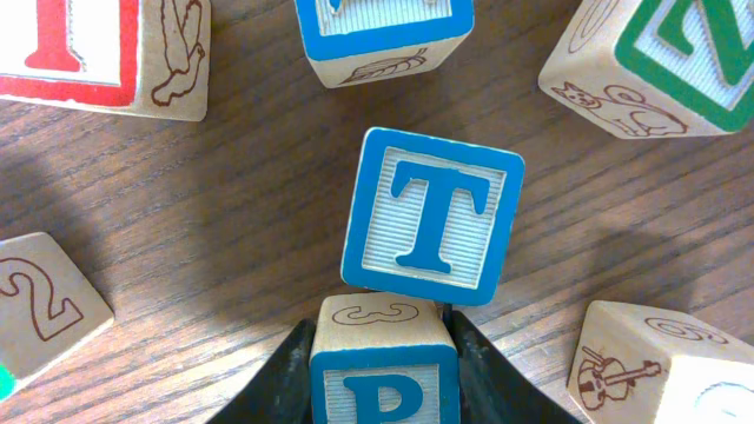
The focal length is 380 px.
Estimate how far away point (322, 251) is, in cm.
10.1
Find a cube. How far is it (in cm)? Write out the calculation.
Location: (383, 366)
Opposite edges: (311, 358), (457, 358)
Apparent size = 457 - 311 = 146 px
Physical size ≈ 2.9 cm
Distance = focal length * physical size / apparent size = 380 * 2.9 / 146 = 7.5 cm
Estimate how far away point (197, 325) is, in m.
0.103
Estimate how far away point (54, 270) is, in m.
0.092
